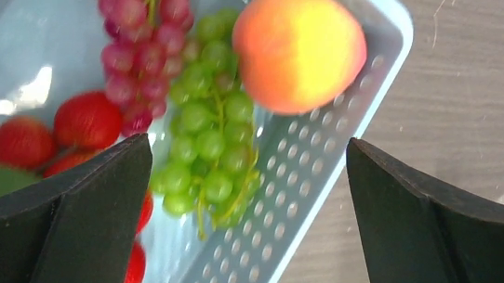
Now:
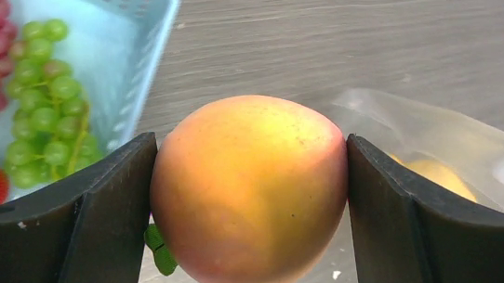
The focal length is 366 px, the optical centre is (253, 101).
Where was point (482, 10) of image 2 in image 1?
out of view
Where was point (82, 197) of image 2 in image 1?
on the gripper
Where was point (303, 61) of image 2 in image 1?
[468, 132]
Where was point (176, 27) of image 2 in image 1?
hidden
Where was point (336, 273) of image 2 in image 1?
out of view
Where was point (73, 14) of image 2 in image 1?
hidden
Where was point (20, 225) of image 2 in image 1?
on the gripper
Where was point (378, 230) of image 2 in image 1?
on the gripper
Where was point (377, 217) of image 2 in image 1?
on the gripper
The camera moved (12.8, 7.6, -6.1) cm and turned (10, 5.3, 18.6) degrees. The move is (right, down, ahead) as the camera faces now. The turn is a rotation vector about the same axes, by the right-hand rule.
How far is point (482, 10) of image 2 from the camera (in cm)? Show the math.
Same point in image 1: out of view, so can't triangulate
Depth ≈ 60.3 cm
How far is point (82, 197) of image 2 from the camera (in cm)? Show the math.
Same point in image 1: it moves with the camera, so can't triangulate
Depth ≈ 8.3 cm
